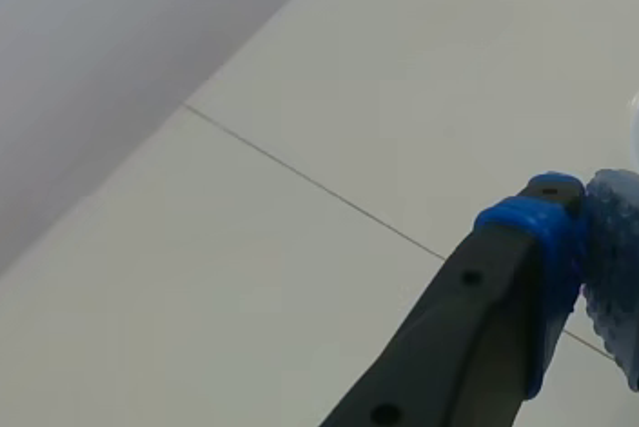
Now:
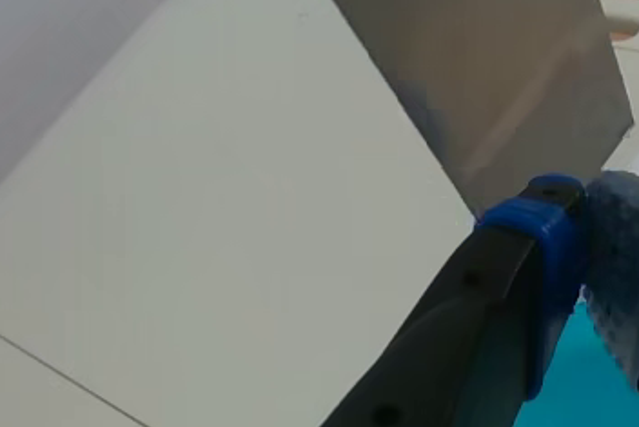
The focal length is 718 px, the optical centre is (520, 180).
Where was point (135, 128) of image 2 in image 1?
[356, 5]
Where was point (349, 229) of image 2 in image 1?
[537, 91]
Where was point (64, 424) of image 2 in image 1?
[300, 212]
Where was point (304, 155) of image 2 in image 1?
[499, 34]
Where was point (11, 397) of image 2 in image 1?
[259, 190]
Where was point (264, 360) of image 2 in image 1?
[462, 180]
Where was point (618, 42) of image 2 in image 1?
out of view
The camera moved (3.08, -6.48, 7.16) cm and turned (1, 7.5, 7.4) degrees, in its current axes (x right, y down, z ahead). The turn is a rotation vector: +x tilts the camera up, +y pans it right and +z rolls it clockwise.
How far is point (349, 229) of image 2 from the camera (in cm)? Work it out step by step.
Match in image 1: (537, 91)
Lens distortion: small
Without the rotation = (537, 91) rotated by (-1, -7.5, -7.4) degrees = (432, 108)
Shift in y = 108 - 229 = -121 px
Pixels from centre = 108 - 180 = -72 px
Depth = (focal length × move down - pixels from centre × move ahead) / shift = (718 × (-6.48) - (-72) × 7.16) / (-121) = (-4652.64 - (-515.52)) / (-121) = -4137.12 / (-121) = 34.2 cm
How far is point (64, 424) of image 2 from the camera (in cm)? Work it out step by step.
Match in image 1: (300, 212)
Lens distortion: too large to triangulate
Estimated depth ≈ 31.6 cm
